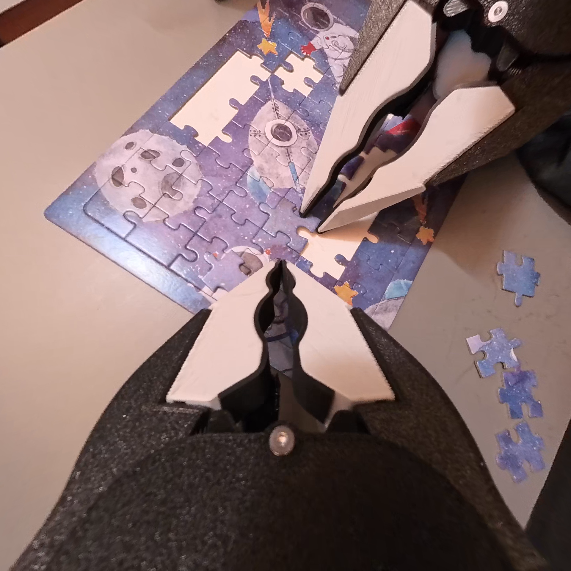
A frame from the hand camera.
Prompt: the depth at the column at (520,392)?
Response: Maybe 0.162 metres.

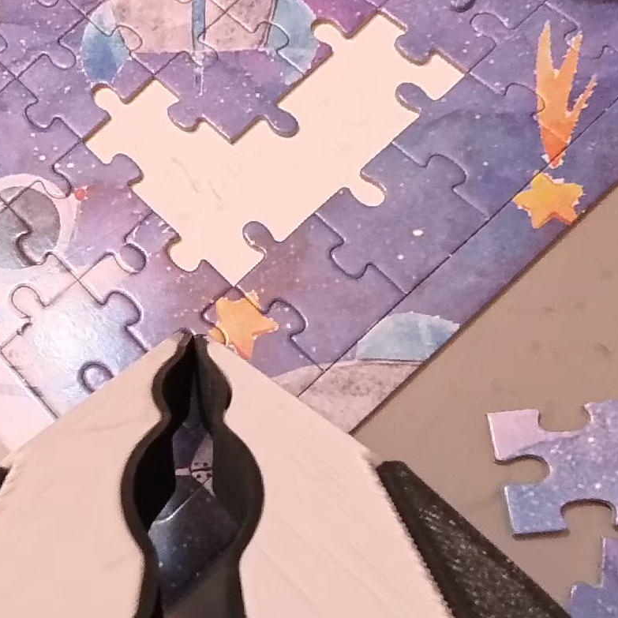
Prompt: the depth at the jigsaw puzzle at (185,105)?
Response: Maybe 0.182 metres.

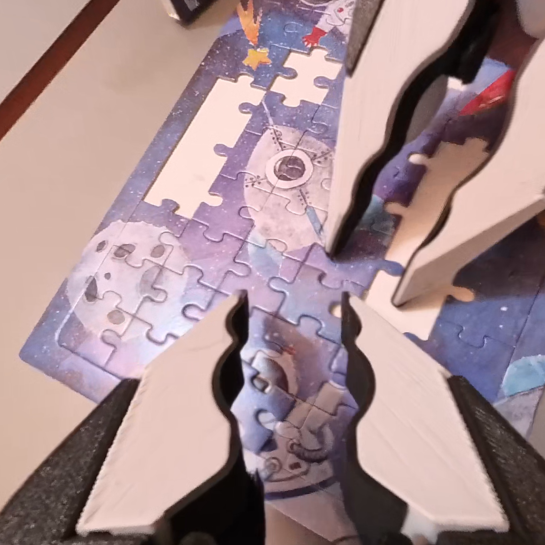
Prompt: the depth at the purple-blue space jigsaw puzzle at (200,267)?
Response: Maybe 0.182 metres.

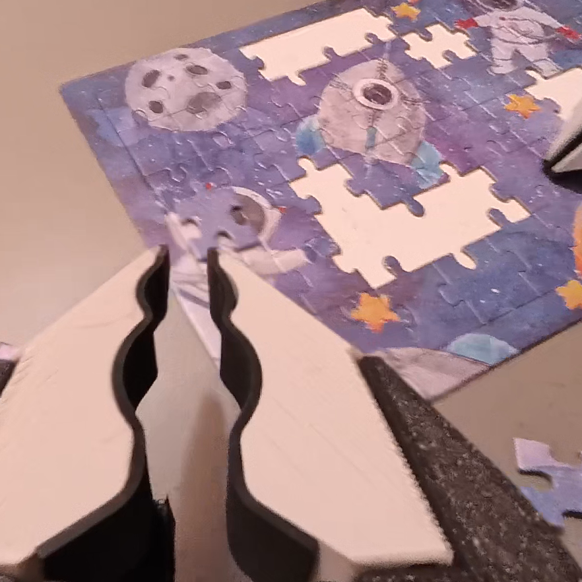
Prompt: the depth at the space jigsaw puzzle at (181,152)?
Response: Maybe 0.241 metres.

